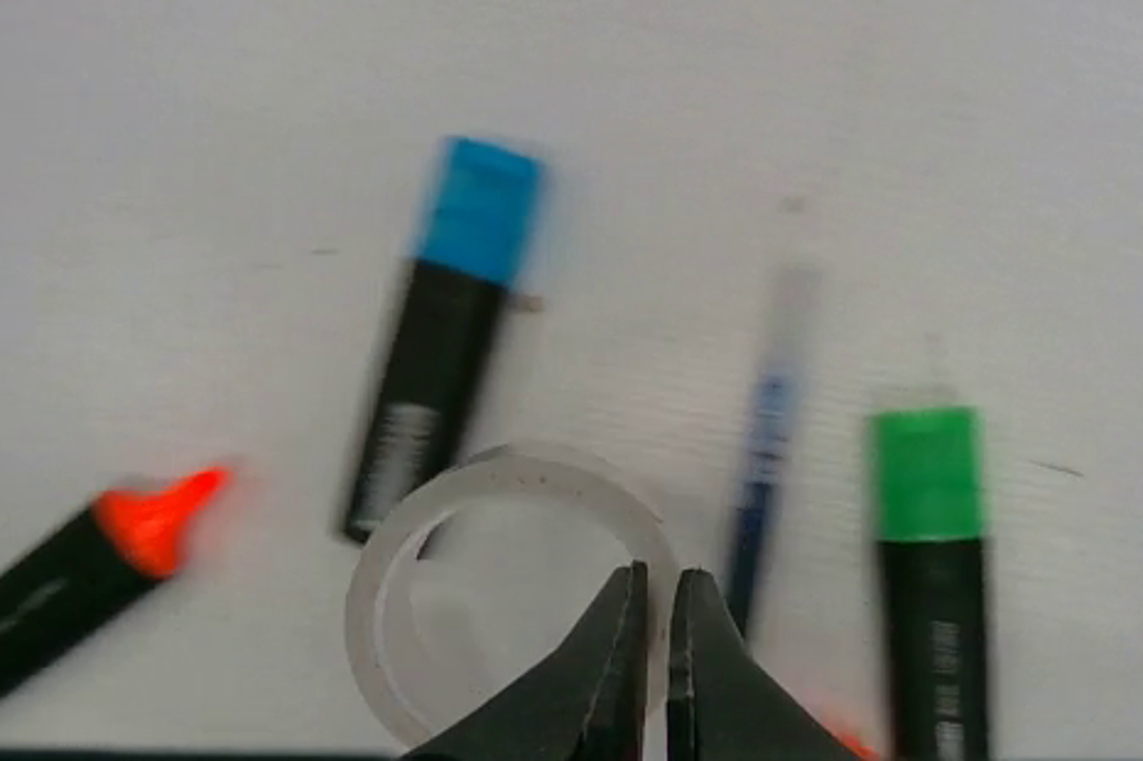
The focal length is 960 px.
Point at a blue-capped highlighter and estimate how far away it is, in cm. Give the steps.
Pixel: (467, 263)
Endpoints: (394, 334), (486, 360)
Size in pixels = √((486 - 394)² + (360 - 334)²) = 96 px
Real size ≈ 2.3 cm
Depth = focal length · real size / size in pixels = 960 · 2.3 / 96 = 23.0 cm
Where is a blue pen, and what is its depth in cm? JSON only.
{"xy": [793, 305], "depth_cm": 24.7}
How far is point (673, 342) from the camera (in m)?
0.248
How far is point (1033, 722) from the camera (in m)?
0.246
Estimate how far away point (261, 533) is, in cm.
24.9
